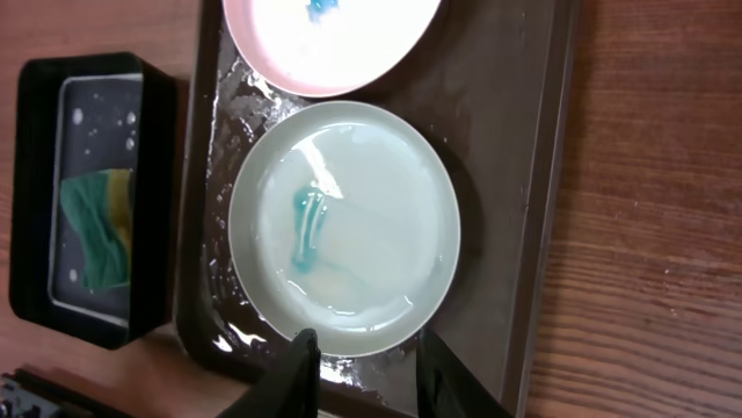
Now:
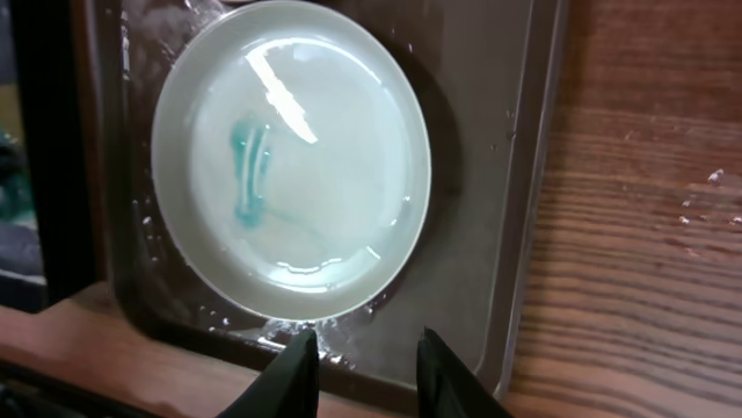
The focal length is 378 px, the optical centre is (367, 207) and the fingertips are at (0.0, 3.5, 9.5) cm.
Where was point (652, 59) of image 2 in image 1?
[631, 159]
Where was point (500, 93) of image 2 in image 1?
[515, 176]
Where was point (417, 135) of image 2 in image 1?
[448, 204]
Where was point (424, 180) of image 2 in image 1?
[454, 243]
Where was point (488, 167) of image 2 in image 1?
[506, 234]
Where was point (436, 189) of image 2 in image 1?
[463, 251]
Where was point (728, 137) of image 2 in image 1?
[695, 220]
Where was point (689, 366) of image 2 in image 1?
[681, 412]
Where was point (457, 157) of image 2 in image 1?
[480, 225]
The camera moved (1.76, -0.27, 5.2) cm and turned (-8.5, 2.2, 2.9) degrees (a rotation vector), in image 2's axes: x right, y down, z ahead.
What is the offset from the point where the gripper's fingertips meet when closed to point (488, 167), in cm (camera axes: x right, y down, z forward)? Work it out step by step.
In image 1: (506, 234)
Lens distortion: small
With the camera's turn undone = (506, 234) rotated by (8.5, -2.2, -2.9) degrees = (490, 171)
Disparity in y = 171 - 167 = 4 px, too small to triangulate
Depth by eye ≈ 20.2 cm
Right of the camera = (x - centre x) * depth / focal length = (488 - 367) * 20.2 / 378 = 6.5 cm
Down from the camera = (y - centre y) * depth / focal length = (167 - 207) * 20.2 / 378 = -2.1 cm
Offset = (right, down, depth) - fingertips = (6.5, -2.1, 20.2) - (0.0, 3.5, 9.5) = (6.5, -5.6, 10.7) cm
Between the fingers? no
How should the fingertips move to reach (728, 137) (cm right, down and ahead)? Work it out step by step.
In image 1: (695, 220)
Lens distortion: small
With the camera's turn undone = (695, 220) rotated by (8.5, -2.2, -2.9) degrees = (672, 148)
Disparity in x = 672 - 728 = -56 px
Pixels from centre = 672 - 367 = 305 px
Depth = (focal length * move right - pixels from centre * move ahead) / disparity = (378 * 1.76 - 305 * 5.2) / (-56) = (665.28 - 1586) / (-56) = -920.72 / (-56) = 16.4 cm
Right of the camera ≈ 15.9 cm
Down from the camera ≈ -3.1 cm
Offset = (right, down, depth) - fingertips = (15.9, -3.1, 16.4) - (0.0, 3.5, 9.5) = (15.9, -6.6, 6.9) cm
Between the fingers? no
